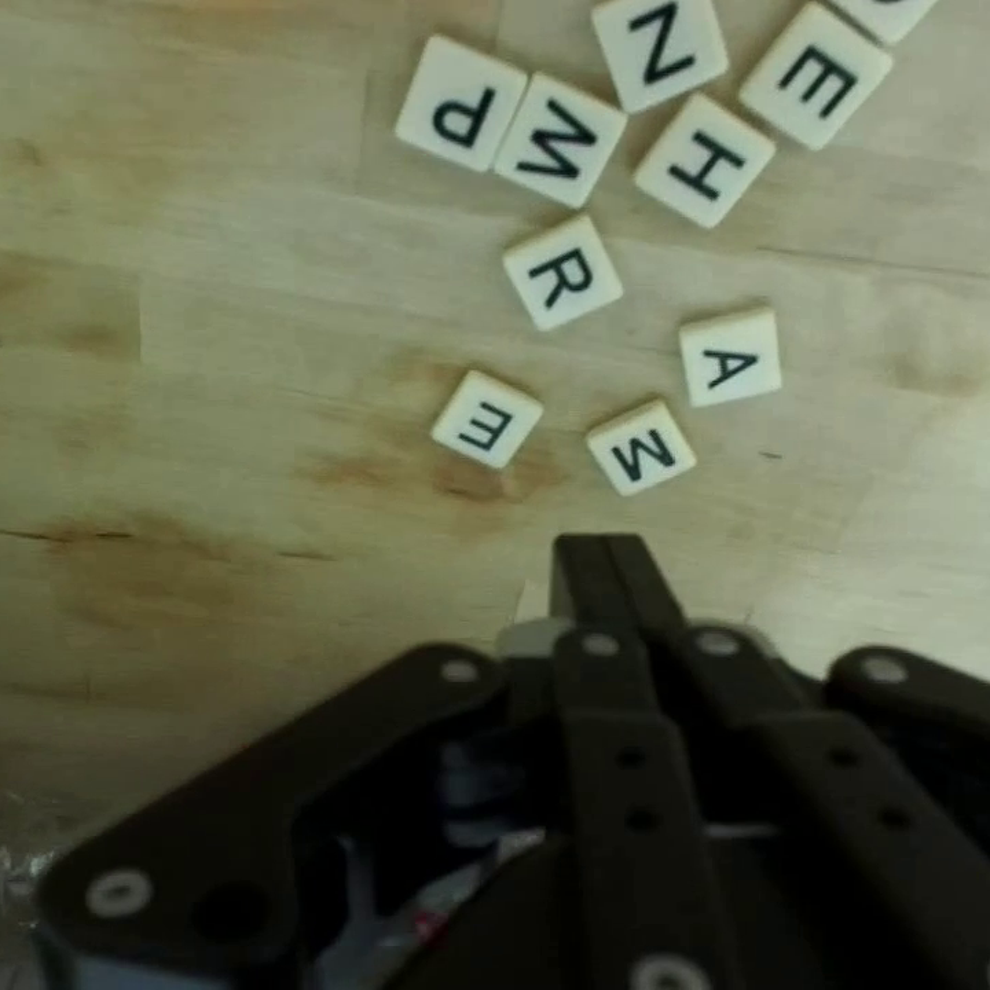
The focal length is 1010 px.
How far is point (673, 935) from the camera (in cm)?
7.2
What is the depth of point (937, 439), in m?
0.222
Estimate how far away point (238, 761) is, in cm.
10.4
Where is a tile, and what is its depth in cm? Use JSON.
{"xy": [707, 160], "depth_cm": 18.2}
